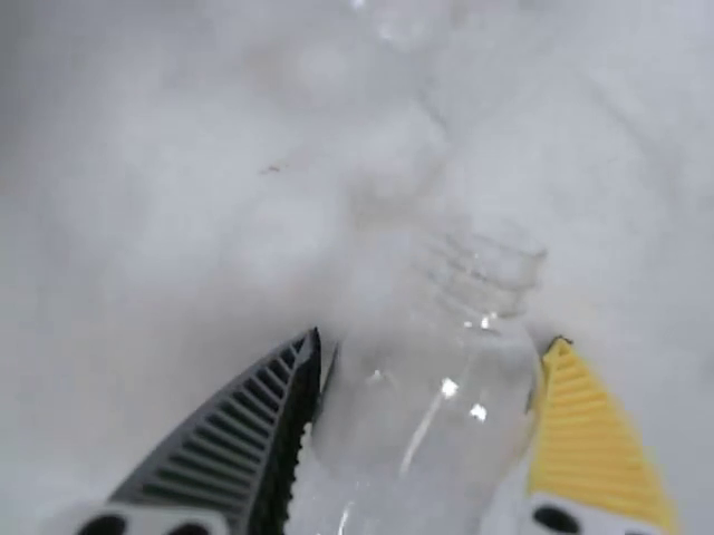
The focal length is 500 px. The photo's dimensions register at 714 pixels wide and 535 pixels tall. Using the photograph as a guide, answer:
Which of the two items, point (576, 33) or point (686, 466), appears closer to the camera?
point (576, 33)

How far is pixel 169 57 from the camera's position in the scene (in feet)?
0.33

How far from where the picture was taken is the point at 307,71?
3.95 inches

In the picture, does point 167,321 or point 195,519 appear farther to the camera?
point 167,321

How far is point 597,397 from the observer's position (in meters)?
0.10

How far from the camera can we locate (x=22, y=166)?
4.29 inches

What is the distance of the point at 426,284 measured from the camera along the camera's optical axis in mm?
115

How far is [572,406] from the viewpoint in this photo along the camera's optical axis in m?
0.10

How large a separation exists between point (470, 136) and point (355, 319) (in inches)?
1.90

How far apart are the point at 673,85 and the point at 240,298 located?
102 millimetres

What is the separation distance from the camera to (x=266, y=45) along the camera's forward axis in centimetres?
9.8

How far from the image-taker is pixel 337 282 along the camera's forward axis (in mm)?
119

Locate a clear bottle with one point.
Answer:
(485, 269)

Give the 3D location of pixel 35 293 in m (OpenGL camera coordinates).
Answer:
(-0.078, -0.006, -0.121)

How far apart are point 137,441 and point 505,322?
10.4 centimetres

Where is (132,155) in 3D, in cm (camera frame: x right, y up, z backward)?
(-4.8, 2.4, -10.7)

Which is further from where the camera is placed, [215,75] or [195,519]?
[215,75]

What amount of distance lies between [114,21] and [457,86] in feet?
0.22
